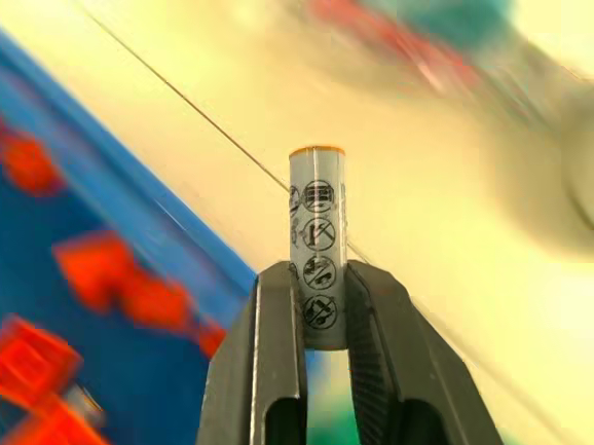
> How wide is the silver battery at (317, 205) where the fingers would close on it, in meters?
0.013 meters
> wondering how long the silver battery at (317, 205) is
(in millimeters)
48 millimeters
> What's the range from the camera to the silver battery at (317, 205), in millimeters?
96 millimeters
